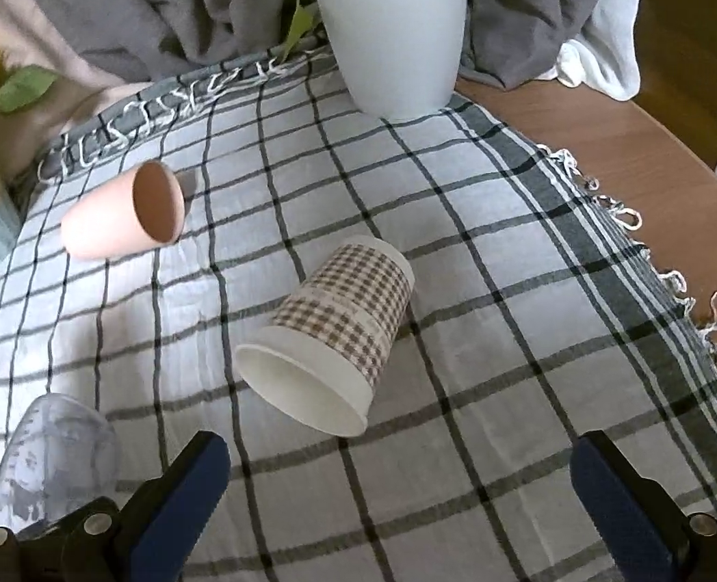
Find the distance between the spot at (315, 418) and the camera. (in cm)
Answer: 21.7
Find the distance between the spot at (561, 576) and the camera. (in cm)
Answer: 15.0
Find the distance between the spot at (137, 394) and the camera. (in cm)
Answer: 25.3
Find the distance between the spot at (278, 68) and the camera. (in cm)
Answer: 47.7
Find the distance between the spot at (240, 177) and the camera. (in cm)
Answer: 37.0
